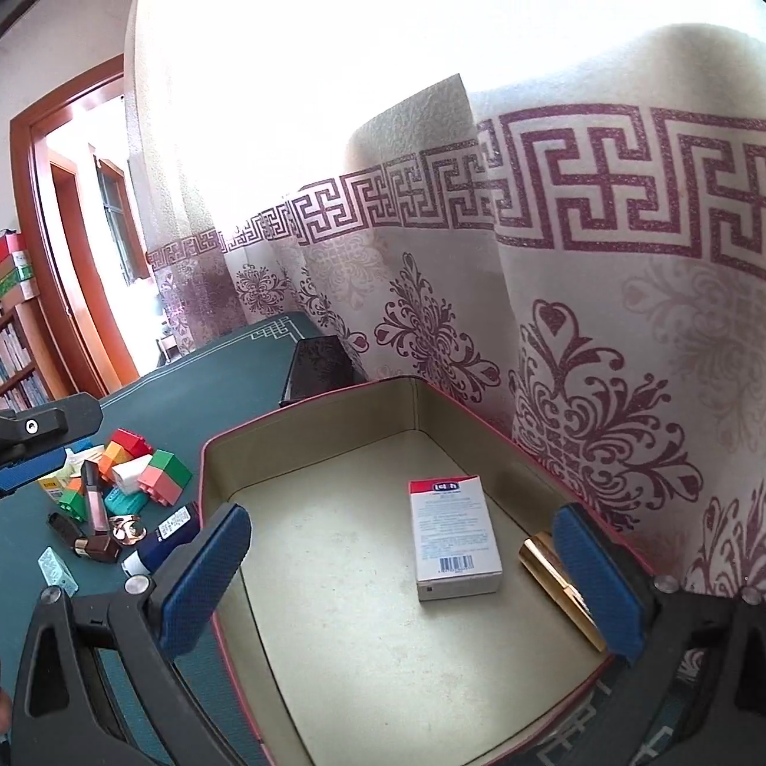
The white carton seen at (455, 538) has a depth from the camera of 7.6 inches.
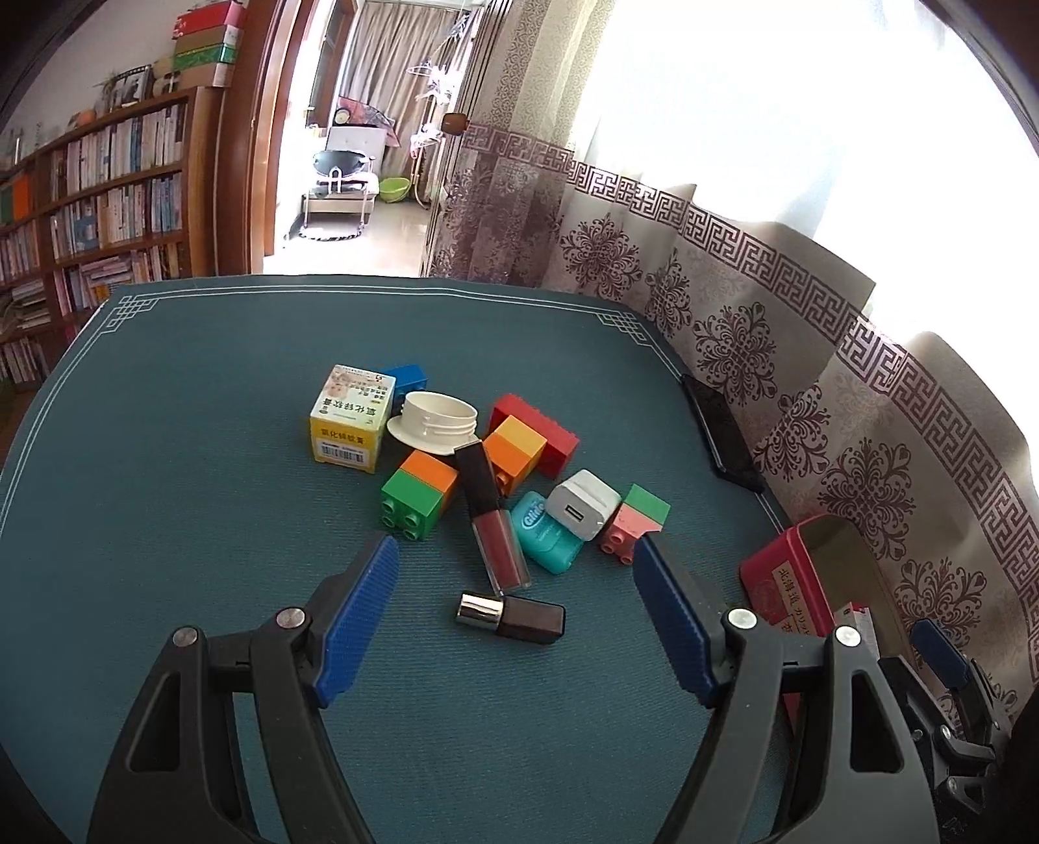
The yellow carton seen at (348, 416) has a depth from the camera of 8.8 inches.
